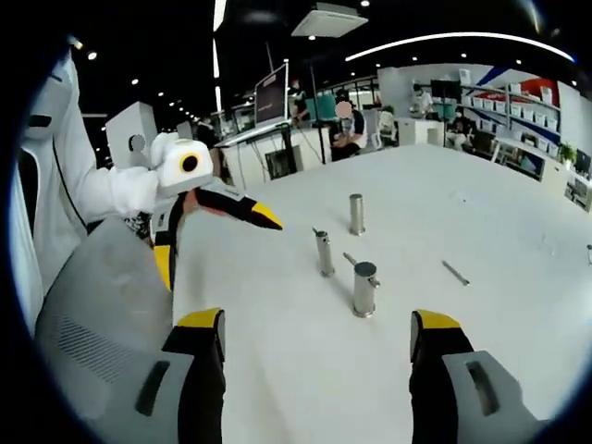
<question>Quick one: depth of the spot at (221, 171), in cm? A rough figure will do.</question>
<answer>323cm.</answer>
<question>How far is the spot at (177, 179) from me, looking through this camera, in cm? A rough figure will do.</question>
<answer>20cm.</answer>
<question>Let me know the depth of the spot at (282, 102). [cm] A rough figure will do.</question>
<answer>63cm.</answer>
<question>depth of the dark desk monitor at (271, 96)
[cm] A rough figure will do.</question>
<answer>70cm.</answer>
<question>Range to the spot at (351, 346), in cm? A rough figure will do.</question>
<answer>16cm.</answer>
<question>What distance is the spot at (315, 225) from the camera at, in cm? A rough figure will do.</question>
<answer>36cm.</answer>
